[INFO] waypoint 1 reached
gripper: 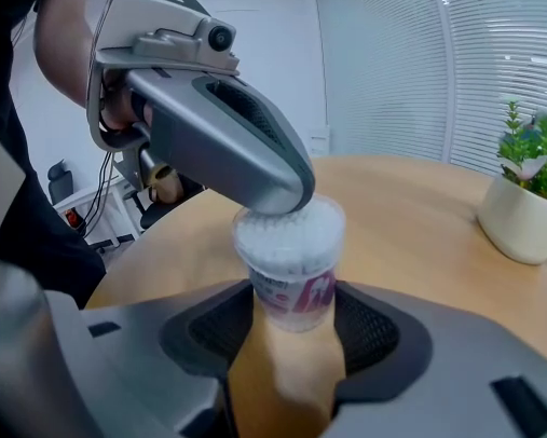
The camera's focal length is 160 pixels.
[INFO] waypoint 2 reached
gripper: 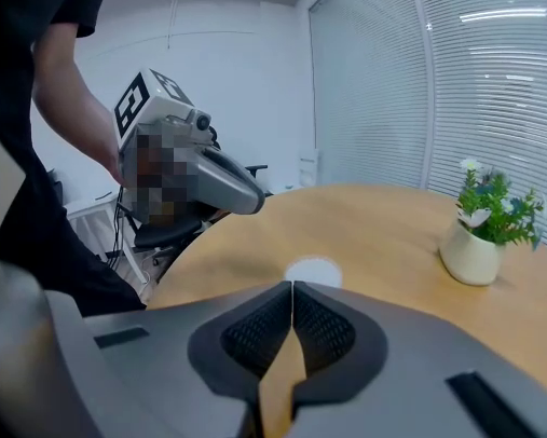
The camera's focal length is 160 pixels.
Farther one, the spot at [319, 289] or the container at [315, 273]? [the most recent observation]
The container at [315, 273]
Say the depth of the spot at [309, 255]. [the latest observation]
30 cm
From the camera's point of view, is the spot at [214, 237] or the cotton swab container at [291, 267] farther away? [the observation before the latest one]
The spot at [214, 237]
